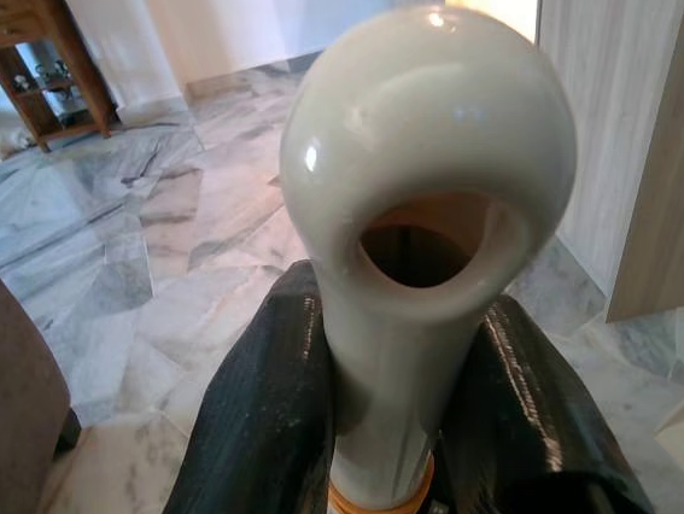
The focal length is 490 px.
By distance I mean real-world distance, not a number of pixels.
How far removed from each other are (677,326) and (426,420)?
3.701 feet

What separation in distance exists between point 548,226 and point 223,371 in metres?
0.048

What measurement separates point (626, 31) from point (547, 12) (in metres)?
0.248

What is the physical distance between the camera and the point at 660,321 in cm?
99.5

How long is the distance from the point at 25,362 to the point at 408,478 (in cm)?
97.4

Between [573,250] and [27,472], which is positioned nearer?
[27,472]

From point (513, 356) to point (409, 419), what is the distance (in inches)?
0.72

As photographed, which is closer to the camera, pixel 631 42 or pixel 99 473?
pixel 631 42

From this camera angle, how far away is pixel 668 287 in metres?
0.967

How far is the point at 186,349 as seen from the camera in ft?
3.897

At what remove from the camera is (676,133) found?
0.763 metres

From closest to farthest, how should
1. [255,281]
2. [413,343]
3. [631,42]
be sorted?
1. [413,343]
2. [631,42]
3. [255,281]

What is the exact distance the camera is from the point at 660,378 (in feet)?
2.968

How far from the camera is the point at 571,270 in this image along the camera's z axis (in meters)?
1.139

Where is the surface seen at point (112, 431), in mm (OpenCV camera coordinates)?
(-486, 370, 1051)

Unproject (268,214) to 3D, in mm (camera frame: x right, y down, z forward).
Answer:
(-231, -135, 1548)

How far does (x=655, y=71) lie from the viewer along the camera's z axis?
2.337 ft

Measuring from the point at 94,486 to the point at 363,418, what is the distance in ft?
3.579

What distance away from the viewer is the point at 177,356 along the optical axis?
117.6 cm

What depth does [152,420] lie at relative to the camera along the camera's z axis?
41.40 inches

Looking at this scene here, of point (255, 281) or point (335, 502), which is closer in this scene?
point (335, 502)

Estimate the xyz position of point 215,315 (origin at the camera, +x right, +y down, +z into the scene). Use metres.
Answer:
(-0.322, 0.149, 1.257)

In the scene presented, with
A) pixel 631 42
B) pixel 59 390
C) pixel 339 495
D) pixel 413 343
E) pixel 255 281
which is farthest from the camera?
pixel 255 281
